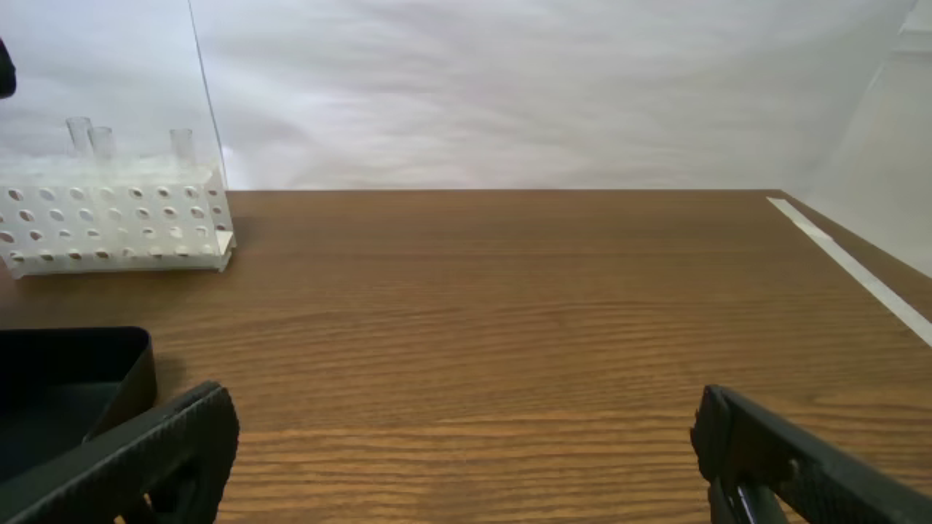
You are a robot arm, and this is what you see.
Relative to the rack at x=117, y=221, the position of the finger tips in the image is lower.
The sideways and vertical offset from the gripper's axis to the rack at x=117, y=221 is 0.30 m to the left and 0.09 m down.
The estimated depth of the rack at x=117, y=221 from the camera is 0.41 m.
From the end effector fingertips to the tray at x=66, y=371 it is 0.35 m.
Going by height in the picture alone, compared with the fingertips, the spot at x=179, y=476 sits lower.
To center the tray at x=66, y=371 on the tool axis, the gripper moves 0.27 m to the left and 0.14 m down.
